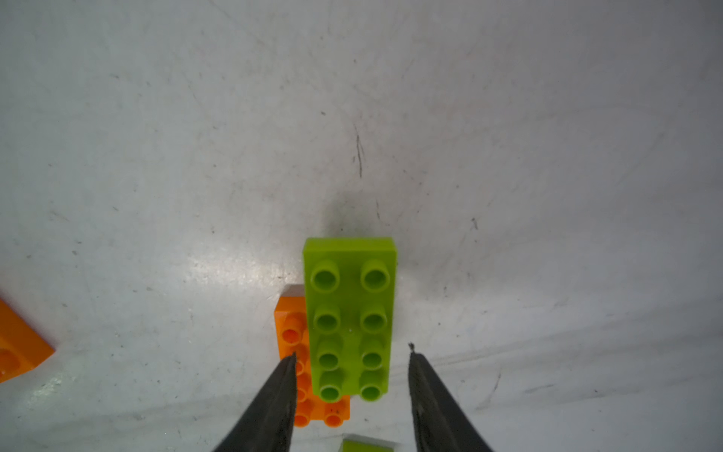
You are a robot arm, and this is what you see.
Am I, at my fingertips, closer than 17 mm to the orange brick at column 290, row 332? (yes/no)
no
Am I, at my fingertips, closer than 39 mm to the lime-green brick at column 350, row 313? (yes/no)
yes
